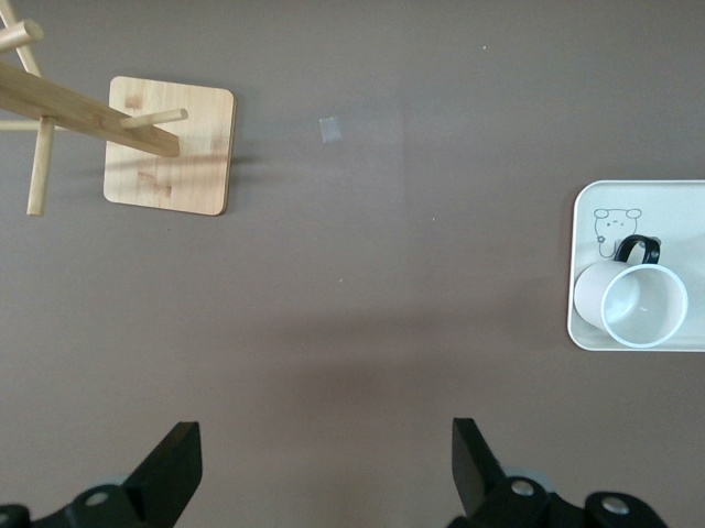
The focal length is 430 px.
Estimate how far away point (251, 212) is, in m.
0.563
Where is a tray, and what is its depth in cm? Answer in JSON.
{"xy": [615, 209], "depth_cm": 54.2}
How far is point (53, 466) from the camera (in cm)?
61.4
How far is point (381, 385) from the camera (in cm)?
58.0
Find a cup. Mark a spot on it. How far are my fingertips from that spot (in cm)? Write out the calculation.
Where the fingertips would meet: at (329, 429), depth ≈ 16.4 cm
Cup: at (632, 301), depth ≈ 55.4 cm
Forward = object depth - fingertip depth = 55.4 - 16.4 = 39.0 cm
Right of the fingertips ≈ 37.3 cm
Down from the fingertips ≈ -1.9 cm
Distance = √(forward² + right² + down²) = √(39.0² + 37.3² + (-1.9)²) = 54.0 cm
